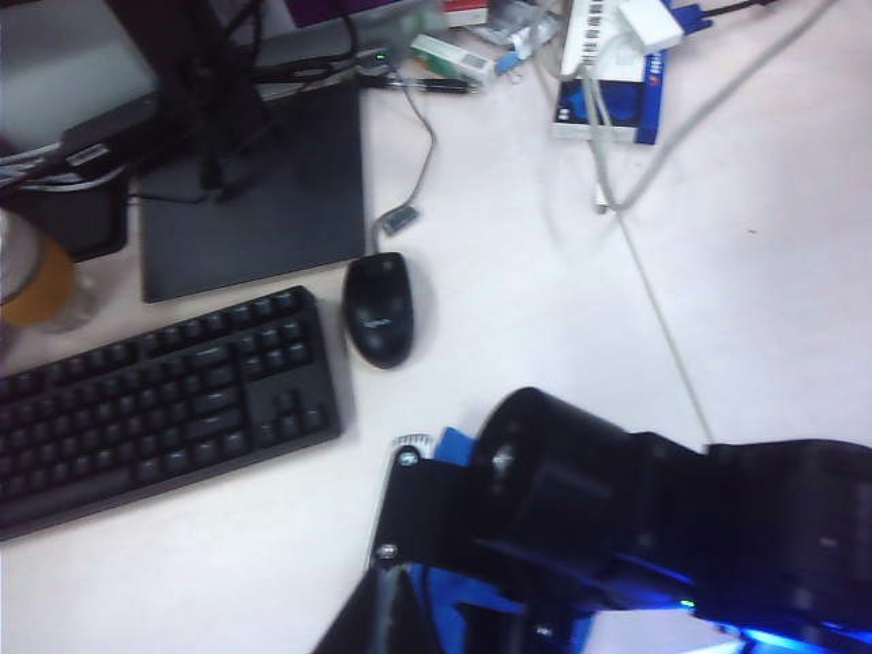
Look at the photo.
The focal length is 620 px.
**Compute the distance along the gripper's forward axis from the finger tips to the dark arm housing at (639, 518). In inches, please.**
Something like 3.3 in.

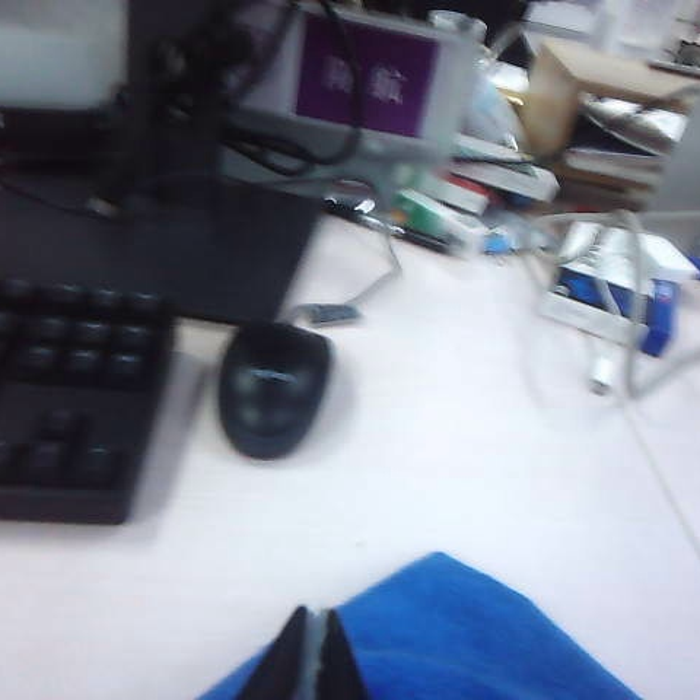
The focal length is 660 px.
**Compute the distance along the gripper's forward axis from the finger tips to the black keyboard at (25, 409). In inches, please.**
Something like 7.2 in.

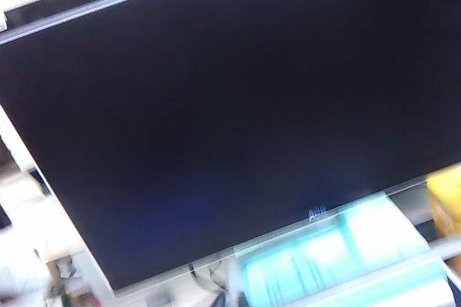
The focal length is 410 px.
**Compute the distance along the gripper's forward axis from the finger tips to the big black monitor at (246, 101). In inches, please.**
Something like 13.3 in.

